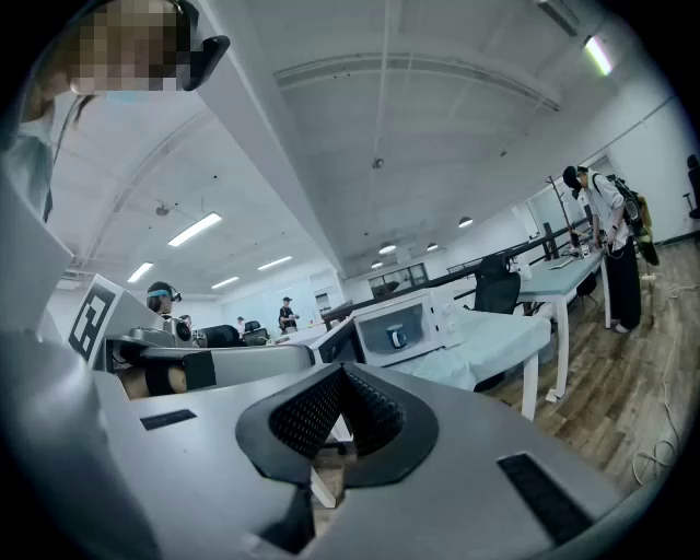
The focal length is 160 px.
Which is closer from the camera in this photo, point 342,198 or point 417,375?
point 417,375

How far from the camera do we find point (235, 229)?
11.035ft

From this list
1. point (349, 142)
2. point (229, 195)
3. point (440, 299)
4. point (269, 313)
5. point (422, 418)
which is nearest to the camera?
point (422, 418)

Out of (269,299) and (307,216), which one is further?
(269,299)

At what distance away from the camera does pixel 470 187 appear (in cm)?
382.4

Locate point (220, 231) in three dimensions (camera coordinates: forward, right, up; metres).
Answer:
(3.203, -2.971, 1.156)

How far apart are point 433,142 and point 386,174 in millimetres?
1128

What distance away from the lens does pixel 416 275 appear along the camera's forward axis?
632.3cm

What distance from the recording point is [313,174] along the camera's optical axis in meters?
2.634

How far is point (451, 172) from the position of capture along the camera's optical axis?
126.27 inches

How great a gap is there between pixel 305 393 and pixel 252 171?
3.281 meters

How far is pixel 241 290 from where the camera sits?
17.252ft

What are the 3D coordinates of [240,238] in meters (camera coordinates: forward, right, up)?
(3.753, -2.783, 1.083)

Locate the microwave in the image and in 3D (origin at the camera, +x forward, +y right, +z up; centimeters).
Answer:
[399, 326], at (66.4, 21.5, -19.1)

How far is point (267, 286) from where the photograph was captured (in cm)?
540.4

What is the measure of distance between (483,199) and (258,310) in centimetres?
835.4

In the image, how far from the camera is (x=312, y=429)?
71 mm

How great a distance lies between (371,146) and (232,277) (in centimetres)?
558.8
